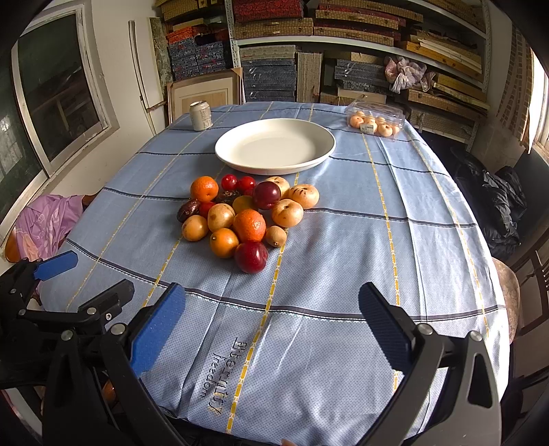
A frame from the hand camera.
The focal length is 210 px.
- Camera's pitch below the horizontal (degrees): 47 degrees
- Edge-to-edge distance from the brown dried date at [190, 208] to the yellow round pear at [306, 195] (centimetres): 13.7 cm
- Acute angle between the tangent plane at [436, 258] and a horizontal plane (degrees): 0 degrees
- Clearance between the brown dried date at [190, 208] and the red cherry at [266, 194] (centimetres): 8.9 cm
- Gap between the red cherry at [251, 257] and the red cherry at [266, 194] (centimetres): 5.8 cm
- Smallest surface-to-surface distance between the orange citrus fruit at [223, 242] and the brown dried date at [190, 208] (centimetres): 7.0 cm
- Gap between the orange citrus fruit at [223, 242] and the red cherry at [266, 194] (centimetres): 5.3 cm
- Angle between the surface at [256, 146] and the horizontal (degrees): 2 degrees
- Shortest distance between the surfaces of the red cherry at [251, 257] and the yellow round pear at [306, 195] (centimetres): 9.1 cm
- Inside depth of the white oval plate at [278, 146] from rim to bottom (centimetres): 3.2 cm
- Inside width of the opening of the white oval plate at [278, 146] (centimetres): 24.7 cm
